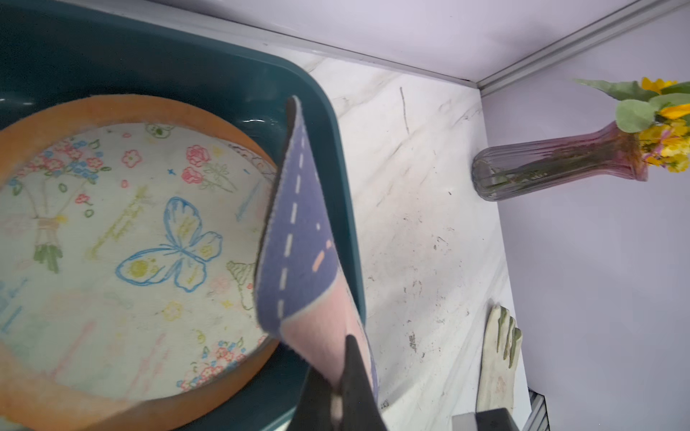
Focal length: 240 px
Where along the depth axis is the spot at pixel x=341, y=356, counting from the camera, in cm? About 7.5 centimeters from the camera.
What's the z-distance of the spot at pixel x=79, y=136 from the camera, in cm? It's 14.4 centimeters away.
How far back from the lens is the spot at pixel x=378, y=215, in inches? Maybe 13.0 inches.
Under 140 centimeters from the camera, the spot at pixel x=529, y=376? Yes.
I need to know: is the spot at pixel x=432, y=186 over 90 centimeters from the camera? No.
